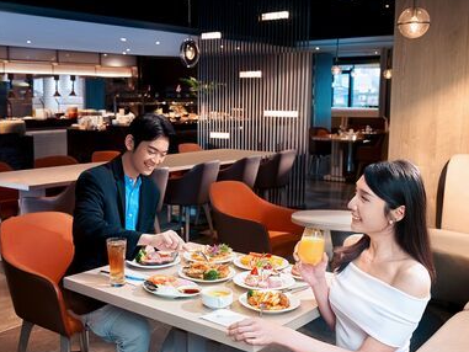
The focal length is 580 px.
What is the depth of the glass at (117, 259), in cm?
199.7
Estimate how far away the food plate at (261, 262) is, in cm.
232.6
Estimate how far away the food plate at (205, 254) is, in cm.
231.0
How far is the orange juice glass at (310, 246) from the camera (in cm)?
166.0
